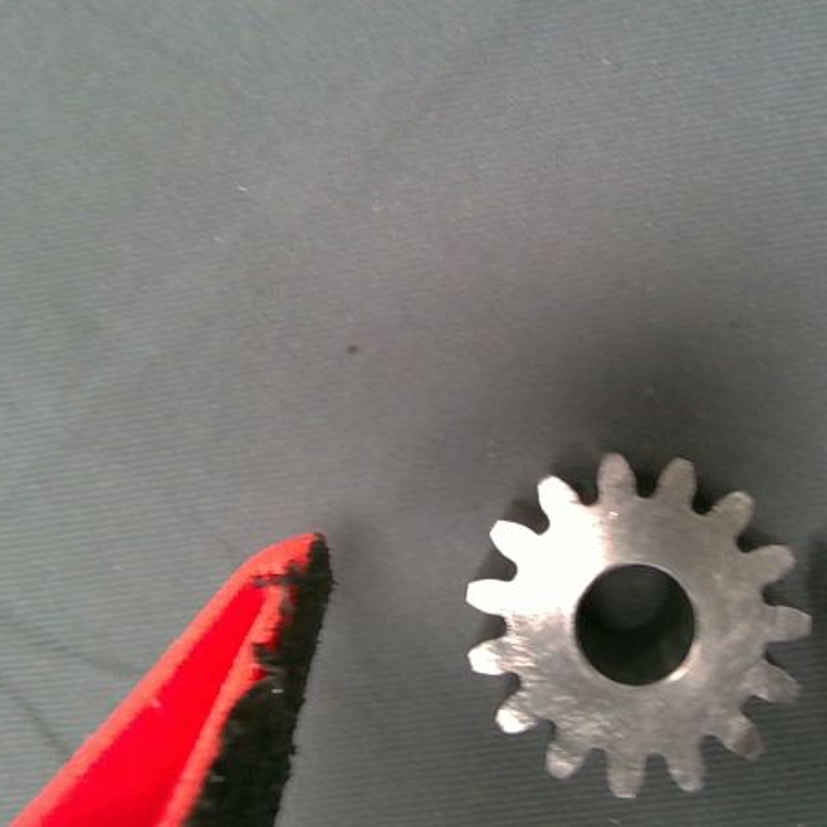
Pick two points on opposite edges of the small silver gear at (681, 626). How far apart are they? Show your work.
Physical span ≈ 3.7 cm
Opposite edges: (507, 626), (809, 626)
Span in pixels = 809 - 507 = 302 px
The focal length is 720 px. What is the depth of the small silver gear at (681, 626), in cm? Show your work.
Depth = focal length · physical span / span in pixels = 720 · 3.7 / 302 = 8.8 cm
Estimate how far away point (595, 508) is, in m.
0.09
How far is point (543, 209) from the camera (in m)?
0.11
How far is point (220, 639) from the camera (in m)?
0.07
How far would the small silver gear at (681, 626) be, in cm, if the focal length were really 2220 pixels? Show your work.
Depth = focal length · physical span / span in pixels = 2220 · 3.7 / 302 = 27.2 cm
